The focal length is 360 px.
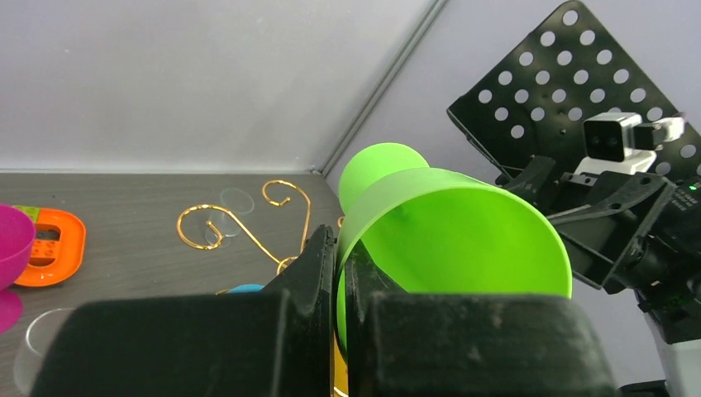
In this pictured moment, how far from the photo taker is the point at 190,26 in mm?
625

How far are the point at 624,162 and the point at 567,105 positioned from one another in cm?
32.9

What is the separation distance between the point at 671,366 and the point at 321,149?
90.4 cm

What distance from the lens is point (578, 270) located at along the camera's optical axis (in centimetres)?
28.3

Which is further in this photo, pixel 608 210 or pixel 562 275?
pixel 608 210

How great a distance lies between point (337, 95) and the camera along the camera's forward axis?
3.174 feet

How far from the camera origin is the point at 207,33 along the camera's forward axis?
650 mm

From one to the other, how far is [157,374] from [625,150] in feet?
1.321

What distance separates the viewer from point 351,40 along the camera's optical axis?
0.855 meters

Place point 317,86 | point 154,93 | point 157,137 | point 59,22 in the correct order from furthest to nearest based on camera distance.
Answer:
point 317,86 → point 157,137 → point 154,93 → point 59,22

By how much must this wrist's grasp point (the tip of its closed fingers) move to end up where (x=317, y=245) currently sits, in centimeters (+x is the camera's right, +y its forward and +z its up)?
(-0.8, -2.8, 0.3)

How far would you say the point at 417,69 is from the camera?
96.4cm

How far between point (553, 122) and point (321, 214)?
611 mm

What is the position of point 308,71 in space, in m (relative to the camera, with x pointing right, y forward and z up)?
(-0.099, 0.852, 0.306)

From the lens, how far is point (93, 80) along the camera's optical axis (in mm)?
596

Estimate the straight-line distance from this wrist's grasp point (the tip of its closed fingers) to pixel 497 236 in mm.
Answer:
68

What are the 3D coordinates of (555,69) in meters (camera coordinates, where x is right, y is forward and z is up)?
(0.344, 0.594, 0.219)

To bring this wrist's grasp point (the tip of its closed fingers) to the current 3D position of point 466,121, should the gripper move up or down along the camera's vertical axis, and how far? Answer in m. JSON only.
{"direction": "up", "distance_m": 0.157}

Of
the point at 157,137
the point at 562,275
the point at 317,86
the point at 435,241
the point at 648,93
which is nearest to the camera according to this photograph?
the point at 562,275

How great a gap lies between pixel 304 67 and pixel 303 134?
216 millimetres

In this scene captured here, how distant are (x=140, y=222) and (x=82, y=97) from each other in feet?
0.784

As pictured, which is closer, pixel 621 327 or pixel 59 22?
pixel 59 22

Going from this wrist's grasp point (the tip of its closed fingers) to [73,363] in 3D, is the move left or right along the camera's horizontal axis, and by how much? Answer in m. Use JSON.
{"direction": "left", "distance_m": 0.021}

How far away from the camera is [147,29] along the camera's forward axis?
58.7 centimetres

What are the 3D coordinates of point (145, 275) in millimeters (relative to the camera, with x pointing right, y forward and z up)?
(-351, 608, -129)

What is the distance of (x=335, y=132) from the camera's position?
1087 mm

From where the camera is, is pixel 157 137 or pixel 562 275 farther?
pixel 157 137
